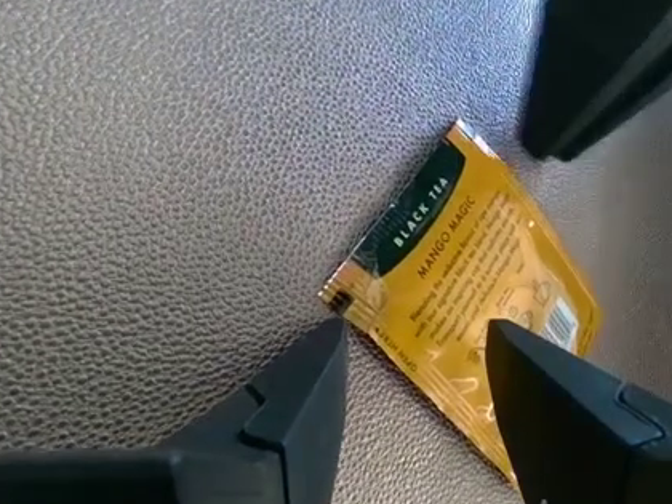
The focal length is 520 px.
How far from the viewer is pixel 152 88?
9.8 centimetres

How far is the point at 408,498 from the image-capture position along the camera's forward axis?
0.11m

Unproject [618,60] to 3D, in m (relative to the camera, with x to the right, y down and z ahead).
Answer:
(0.067, -0.045, 0.117)

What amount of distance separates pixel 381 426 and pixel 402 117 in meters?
0.07

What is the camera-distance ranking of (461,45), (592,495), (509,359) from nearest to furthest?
(592,495) < (509,359) < (461,45)

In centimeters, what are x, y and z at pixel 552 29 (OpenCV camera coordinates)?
(5.4, -5.5, 12.3)

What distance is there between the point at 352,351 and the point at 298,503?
0.05 meters

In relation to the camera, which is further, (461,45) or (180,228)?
(461,45)

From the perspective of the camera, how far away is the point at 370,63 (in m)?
0.12

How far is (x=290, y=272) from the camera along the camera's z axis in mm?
106

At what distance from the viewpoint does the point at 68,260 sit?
0.09 metres

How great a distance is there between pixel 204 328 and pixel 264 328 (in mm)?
12

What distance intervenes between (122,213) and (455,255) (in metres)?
0.07

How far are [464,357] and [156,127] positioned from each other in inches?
3.24

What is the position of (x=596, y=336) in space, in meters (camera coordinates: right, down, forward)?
(0.079, 0.026, 0.151)

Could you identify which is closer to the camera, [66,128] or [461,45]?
[66,128]

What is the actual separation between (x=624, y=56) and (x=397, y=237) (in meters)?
0.07

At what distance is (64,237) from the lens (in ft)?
0.29

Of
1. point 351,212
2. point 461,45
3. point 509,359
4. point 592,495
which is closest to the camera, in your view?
point 592,495

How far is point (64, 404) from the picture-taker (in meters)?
0.09

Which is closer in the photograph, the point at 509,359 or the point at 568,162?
the point at 509,359

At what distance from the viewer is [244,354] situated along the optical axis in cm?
9.9

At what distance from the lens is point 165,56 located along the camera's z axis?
0.10 m
